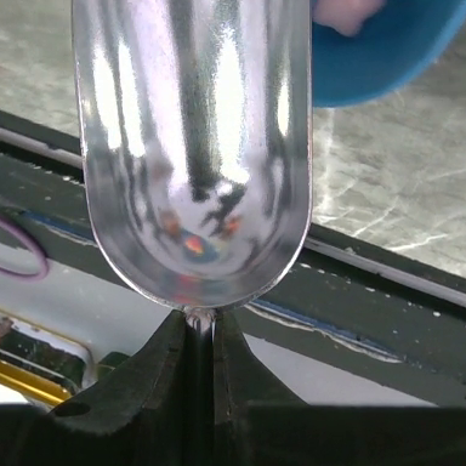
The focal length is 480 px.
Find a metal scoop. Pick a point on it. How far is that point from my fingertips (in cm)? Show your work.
Where the fingertips would meet: at (201, 321), depth ≈ 14.9 cm
Metal scoop: at (192, 61), depth ≈ 10.9 cm
Forward = object depth - fingertip depth = 10.9 - 14.9 = -4.0 cm
Right of the fingertips ≈ -0.1 cm
Down from the fingertips ≈ -6.4 cm
Total distance = √(forward² + right² + down²) = √((-4.0)² + (-0.1)² + (-6.4)²) = 7.5 cm
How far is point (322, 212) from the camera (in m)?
0.251
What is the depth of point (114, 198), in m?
0.121
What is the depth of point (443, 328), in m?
0.292
